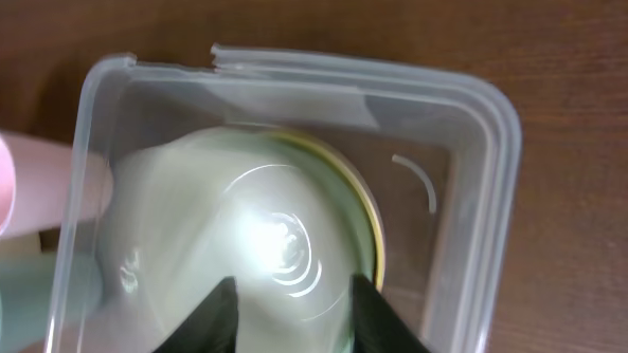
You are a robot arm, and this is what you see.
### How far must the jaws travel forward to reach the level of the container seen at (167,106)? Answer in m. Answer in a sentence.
Looking down the gripper's axis, the fingertips are behind the container seen at (167,106) by 0.118 meters.

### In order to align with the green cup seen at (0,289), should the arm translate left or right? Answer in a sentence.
For alignment with the green cup seen at (0,289), the direction of travel is left.

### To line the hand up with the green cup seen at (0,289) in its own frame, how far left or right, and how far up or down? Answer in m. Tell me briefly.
Move the gripper 0.189 meters left and 0.094 meters down.

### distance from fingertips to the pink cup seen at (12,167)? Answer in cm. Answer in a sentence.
Right now, the pink cup seen at (12,167) is 25.2 centimeters from the gripper tips.

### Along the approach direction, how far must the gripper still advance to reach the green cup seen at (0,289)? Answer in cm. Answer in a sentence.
Projected onto the approach axis, the distance from the fingertips to the green cup seen at (0,289) comes to 9.8 centimeters.

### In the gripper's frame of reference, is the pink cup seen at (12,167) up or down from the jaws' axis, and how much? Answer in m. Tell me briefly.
Go 0.029 meters down.

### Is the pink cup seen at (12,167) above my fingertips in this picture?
Yep.

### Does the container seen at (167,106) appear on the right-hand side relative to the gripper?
nope

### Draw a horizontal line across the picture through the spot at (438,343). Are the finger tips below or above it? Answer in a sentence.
The finger tips appear above the spot at (438,343) in the picture.

